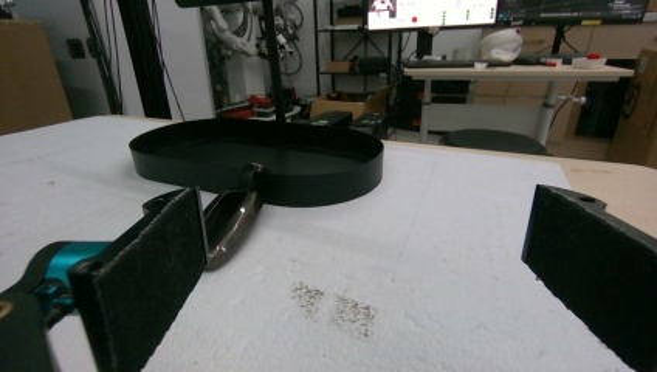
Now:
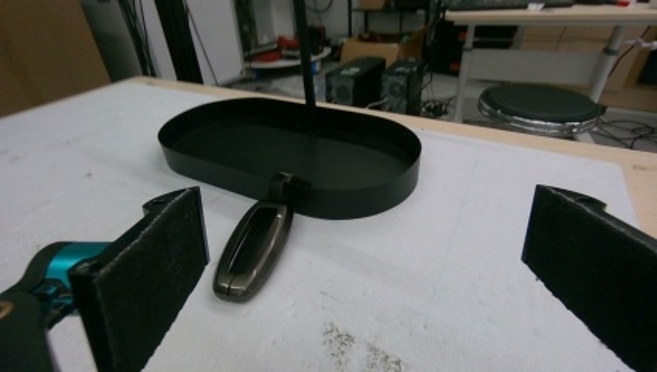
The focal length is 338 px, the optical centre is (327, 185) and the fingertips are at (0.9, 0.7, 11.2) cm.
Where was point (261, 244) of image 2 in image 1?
[229, 220]
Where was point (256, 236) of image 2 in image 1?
[224, 217]
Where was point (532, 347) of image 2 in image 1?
[493, 288]
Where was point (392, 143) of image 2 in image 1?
[357, 152]
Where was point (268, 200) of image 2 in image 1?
[239, 188]
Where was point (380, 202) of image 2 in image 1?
[346, 191]
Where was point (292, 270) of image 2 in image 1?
[261, 245]
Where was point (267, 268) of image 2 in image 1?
[236, 242]
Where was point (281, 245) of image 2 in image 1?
[250, 224]
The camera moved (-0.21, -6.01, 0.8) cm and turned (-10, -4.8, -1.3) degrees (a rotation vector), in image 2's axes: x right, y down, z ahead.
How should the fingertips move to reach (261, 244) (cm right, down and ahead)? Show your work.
Match in image 1: (229, 220)
Lens distortion: small
Corrected for the turn = (229, 220) rotated by (10, 4.8, 1.3) degrees = (259, 159)
Shift in y = 159 − 244 = -85 px
Pixels from centre = 159 − 185 = -26 px
Depth = (focal length × move down − pixels from centre × move ahead) ÷ shift = (338 × (-6.01) − (-26) × 0.8) ÷ (-85) = (-2031.38 − (-20.8)) ÷ (-85) = -2010.58 ÷ (-85) = 23.7 cm
Right of the camera = (x − centre x) × depth ÷ focal length = (261 − 327) × 23.7 ÷ 338 = -4.6 cm
Down from the camera = (y − centre y) × depth ÷ focal length = (244 − 185) × 23.7 ÷ 338 = 4.1 cm
From the fingertips = (right, down, depth) − fingertips = (-4.6, 4.1, 23.7) − (0.9, 0.7, 11.2) = (-5.5, 3.4, 12.5) cm
If I closed now, would that point be between the fingertips? no
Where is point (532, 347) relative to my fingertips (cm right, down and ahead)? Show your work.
Match in image 1: (493, 288)
Lens distortion: small
Corrected for the turn = (493, 288) rotated by (10, 4.8, 1.3) degrees = (521, 233)
Shift in y = 233 − 347 = -114 px
Pixels from centre = 233 − 185 = 48 px
Depth = (focal length × move down − pixels from centre × move ahead) ÷ shift = (338 × (-6.01) − 48 × 0.8) ÷ (-114) = (-2031.38 − 38.4) ÷ (-114) = -2069.78 ÷ (-114) = 18.2 cm
Right of the camera = (x − centre x) × depth ÷ focal length = (532 − 327) × 18.2 ÷ 338 = 11.0 cm
Down from the camera = (y − centre y) × depth ÷ focal length = (347 − 185) × 18.2 ÷ 338 = 8.7 cm
From the fingertips = (right, down, depth) − fingertips = (11.0, 8.7, 18.2) − (0.9, 0.7, 11.2) = (10.1, 8.0, 7.0) cm
If I closed now, would that point be between the fingertips? no
